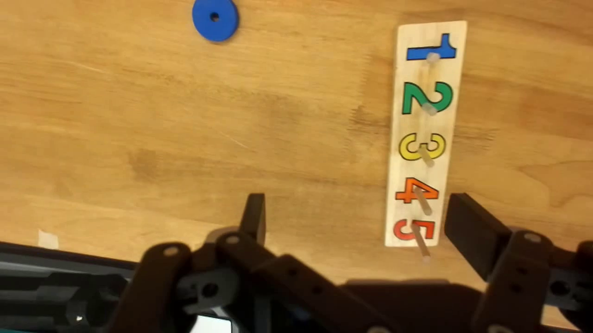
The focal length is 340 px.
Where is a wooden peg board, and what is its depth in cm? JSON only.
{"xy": [427, 80], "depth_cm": 29.1}
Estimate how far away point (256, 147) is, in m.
0.333
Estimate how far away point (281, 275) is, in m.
0.089
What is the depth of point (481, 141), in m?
0.312
